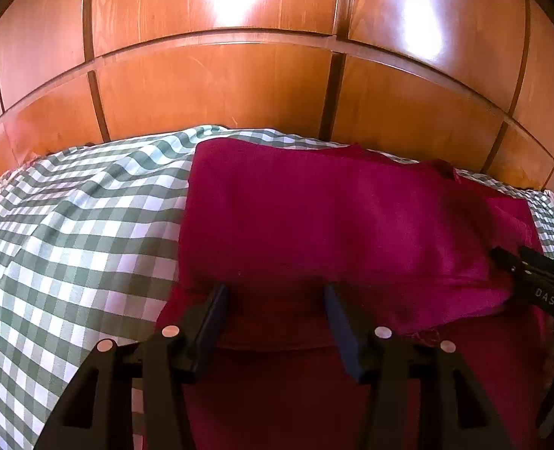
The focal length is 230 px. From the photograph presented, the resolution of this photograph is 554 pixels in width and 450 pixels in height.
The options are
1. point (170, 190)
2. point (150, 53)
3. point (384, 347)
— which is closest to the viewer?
point (384, 347)

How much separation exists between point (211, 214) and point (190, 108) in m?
0.25

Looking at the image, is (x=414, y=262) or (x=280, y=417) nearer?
(x=280, y=417)

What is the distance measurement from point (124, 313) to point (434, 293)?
7.22 inches

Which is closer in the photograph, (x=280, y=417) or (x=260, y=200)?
(x=280, y=417)

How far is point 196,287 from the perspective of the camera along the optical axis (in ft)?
0.35

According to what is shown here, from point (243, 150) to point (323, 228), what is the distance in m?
0.09

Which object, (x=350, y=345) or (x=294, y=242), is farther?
(x=294, y=242)

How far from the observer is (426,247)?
12.4 centimetres

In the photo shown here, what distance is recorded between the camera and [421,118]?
0.29 metres

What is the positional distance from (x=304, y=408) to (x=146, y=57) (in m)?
0.41

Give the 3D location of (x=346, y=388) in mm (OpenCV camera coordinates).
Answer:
(33, 76, 85)

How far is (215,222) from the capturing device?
0.13m

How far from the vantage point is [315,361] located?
94mm

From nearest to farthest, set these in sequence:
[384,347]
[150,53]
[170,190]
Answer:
[384,347] → [170,190] → [150,53]

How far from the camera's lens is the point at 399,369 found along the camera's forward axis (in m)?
0.05

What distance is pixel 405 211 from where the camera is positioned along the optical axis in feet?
0.46

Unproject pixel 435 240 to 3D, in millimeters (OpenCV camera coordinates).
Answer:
(105, 9, 127)

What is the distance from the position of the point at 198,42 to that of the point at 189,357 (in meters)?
0.34

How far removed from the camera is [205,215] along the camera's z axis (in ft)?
0.43

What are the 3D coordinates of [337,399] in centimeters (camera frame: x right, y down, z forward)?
(2.9, 8.0, 8.2)

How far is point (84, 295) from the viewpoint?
0.367ft

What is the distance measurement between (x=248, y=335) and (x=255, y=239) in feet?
0.17
